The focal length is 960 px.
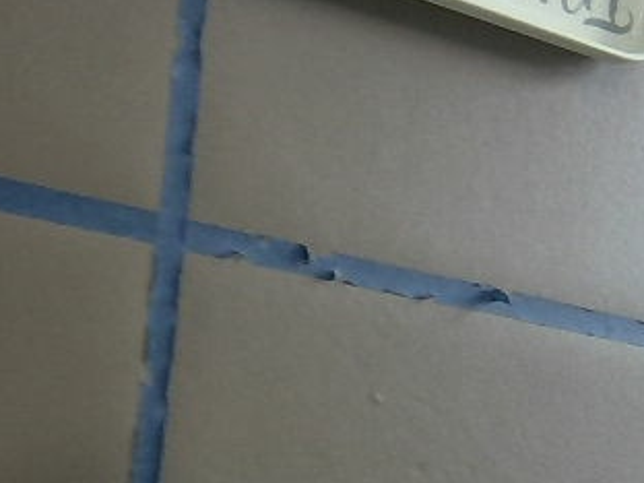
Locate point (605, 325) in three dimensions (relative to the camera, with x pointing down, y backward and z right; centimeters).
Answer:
(3.3, -38.2, 10.9)

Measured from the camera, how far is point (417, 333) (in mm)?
334

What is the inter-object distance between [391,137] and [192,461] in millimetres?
132

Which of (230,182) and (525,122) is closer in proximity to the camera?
(230,182)

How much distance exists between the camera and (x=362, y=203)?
329 mm

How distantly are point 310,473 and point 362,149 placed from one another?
0.110m

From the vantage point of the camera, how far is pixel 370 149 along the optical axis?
0.334m

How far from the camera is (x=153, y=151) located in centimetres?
29.1

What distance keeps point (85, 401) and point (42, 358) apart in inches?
0.70

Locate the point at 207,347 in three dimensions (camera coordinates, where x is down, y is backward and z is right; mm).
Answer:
(33, -291, -35)

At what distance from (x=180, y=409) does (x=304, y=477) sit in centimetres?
4.8

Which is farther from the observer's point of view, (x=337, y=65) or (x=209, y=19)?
(x=337, y=65)

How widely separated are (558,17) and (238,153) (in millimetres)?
155

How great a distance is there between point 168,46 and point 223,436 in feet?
0.400

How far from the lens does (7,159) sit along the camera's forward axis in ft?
0.875

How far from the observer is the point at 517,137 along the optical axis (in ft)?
1.217

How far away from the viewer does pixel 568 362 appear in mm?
369

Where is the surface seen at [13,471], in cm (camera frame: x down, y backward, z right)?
(6.3, -25.5, -8.5)

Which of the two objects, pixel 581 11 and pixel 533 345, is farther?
pixel 581 11

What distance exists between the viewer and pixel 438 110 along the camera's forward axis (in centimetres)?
35.2

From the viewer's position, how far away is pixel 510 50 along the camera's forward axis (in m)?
0.375

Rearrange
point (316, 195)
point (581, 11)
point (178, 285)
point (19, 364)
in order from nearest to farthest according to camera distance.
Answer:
1. point (19, 364)
2. point (178, 285)
3. point (316, 195)
4. point (581, 11)

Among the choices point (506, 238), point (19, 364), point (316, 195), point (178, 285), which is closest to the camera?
point (19, 364)
